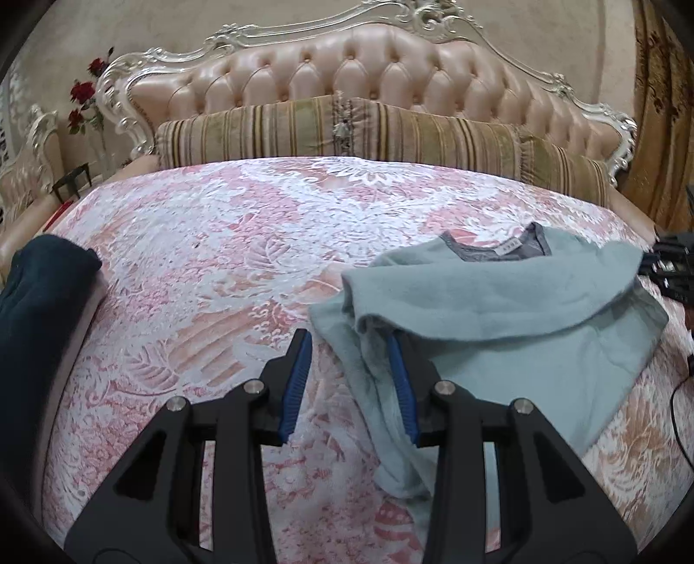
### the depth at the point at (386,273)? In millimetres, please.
It's roughly 142 mm from the lens.

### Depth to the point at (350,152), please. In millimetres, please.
Maybe 620 mm.

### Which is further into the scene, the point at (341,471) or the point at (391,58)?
Farther: the point at (391,58)

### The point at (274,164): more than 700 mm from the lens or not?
Nope

